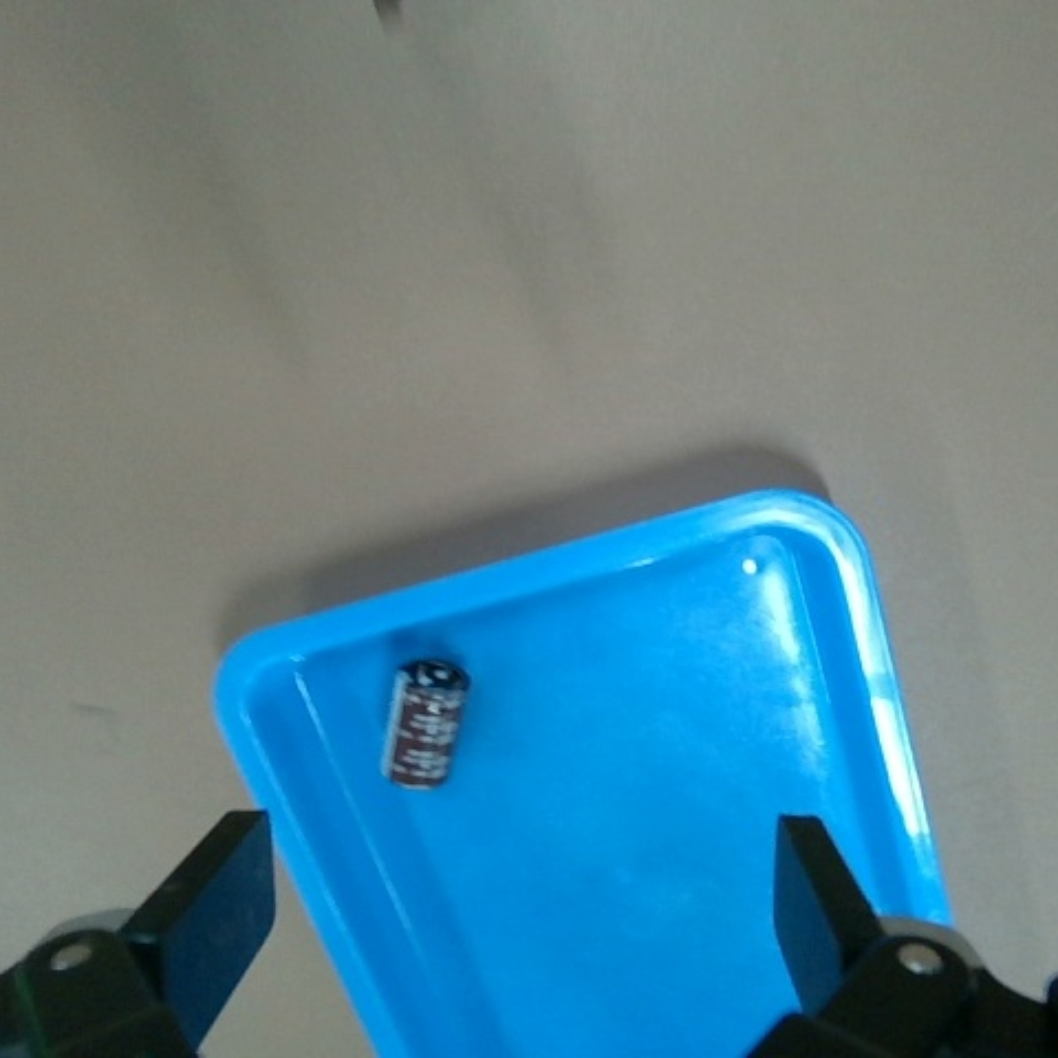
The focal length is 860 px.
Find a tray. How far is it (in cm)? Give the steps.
Location: (686, 684)
Opposite edges: (303, 896), (903, 729)
Size in pixels = √((903 − 303)² + (896 − 729)²) = 623 px
True size ≈ 25.8 cm
Depth = focal length × true size ÷ size in pixels = 860 × 25.8 ÷ 623 = 35.6 cm
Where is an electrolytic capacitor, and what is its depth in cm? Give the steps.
Location: (430, 688)
Opposite edges: (407, 784), (438, 660)
Size in pixels = √((438 − 407)² + (784 − 660)²) = 128 px
True size ≈ 5.1 cm
Depth = focal length × true size ÷ size in pixels = 860 × 5.1 ÷ 128 = 34.3 cm
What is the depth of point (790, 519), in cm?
30.3
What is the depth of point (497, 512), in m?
0.34
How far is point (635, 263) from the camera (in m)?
0.31
